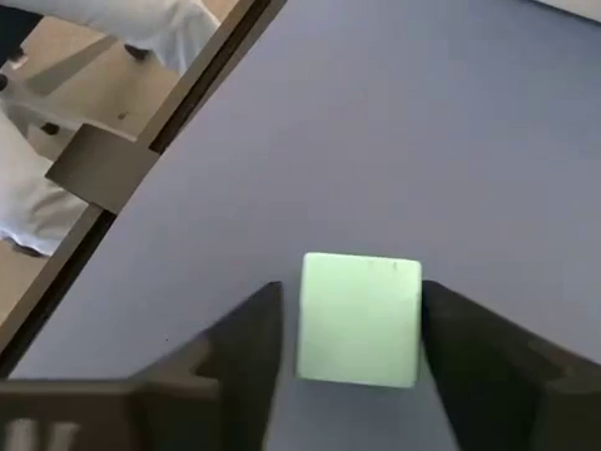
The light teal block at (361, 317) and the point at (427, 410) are 44 millimeters apart.
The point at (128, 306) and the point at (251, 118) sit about 79 millimeters from each other.
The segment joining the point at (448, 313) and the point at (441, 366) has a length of 13 millimeters.
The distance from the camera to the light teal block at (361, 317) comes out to 99 millimeters.
